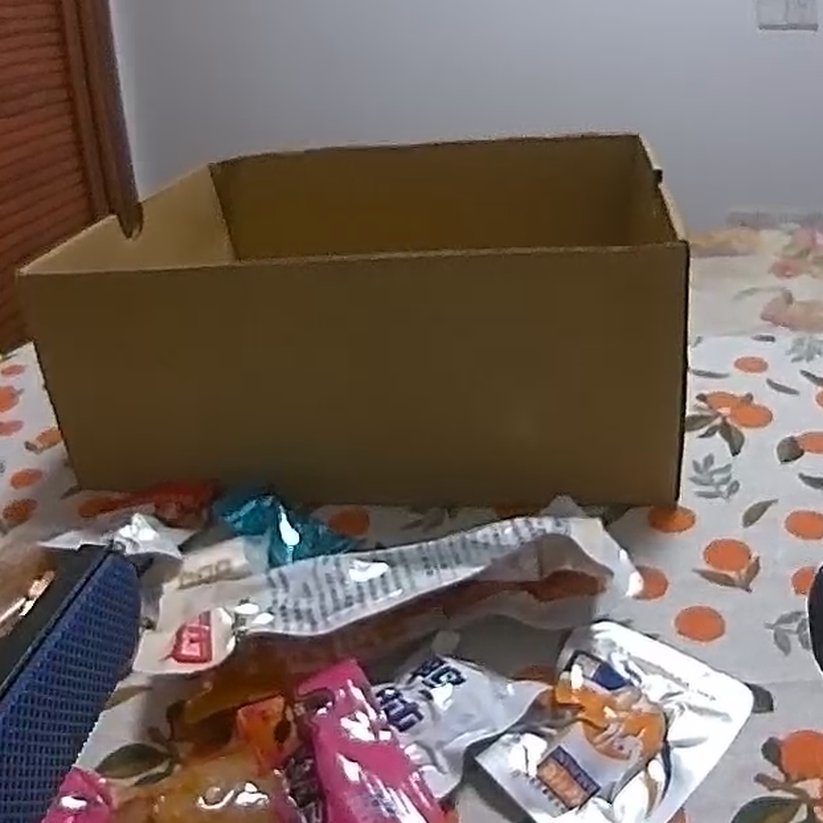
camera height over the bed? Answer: 0.220 m
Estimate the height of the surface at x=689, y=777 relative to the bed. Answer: 0.000 m
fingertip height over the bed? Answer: 0.136 m
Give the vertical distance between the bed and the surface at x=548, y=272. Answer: 0.112 m
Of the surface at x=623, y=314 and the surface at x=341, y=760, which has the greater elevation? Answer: the surface at x=623, y=314
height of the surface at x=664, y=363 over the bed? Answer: 0.071 m
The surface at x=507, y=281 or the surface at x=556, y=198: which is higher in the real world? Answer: the surface at x=507, y=281
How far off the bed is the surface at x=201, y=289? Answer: 0.111 m
